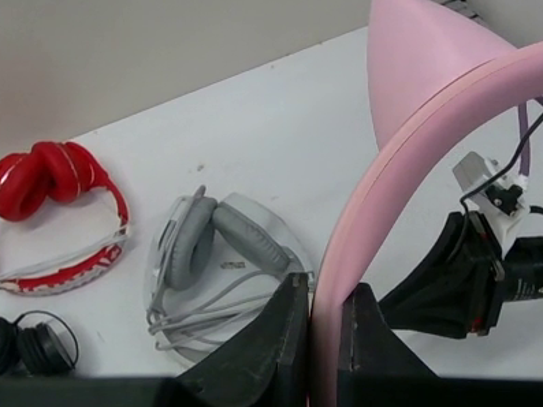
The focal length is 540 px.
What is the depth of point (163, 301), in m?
0.65
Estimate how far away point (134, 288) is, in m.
0.66
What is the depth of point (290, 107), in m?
0.83
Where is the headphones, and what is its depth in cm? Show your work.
Pixel: (58, 170)
Endpoints: (50, 142), (50, 292)
Apparent span = 292 - 142 = 150 px
Actual span: about 18.9 cm
Depth = focal length * actual span / apparent span = 540 * 18.9 / 150 = 68.0 cm
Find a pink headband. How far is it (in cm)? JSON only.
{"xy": [443, 73], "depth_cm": 13.8}
